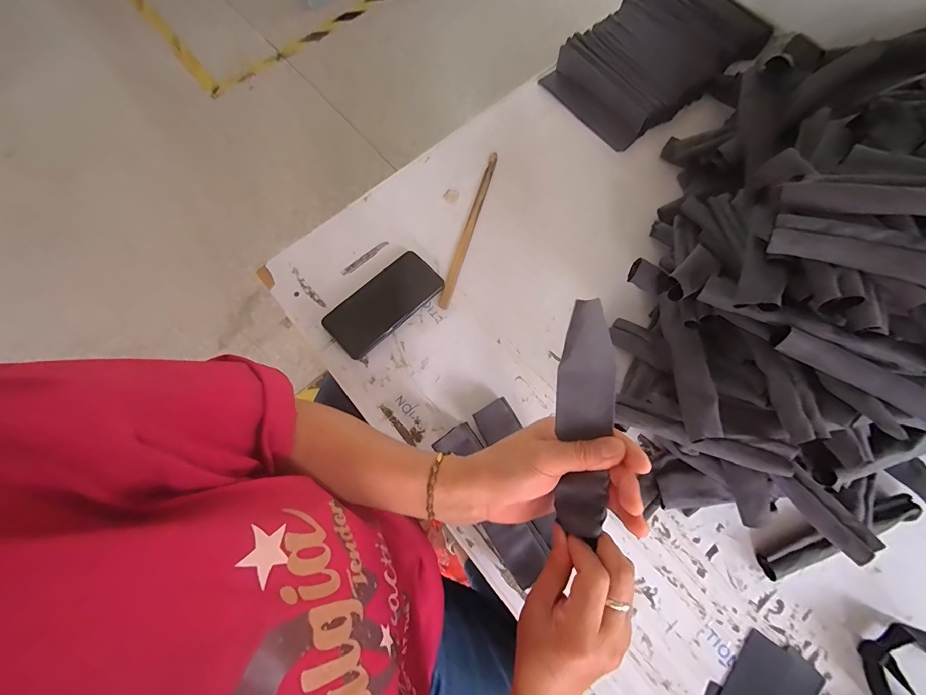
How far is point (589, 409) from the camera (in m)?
0.290
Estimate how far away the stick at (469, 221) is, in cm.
58.5
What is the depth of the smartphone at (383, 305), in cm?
55.4
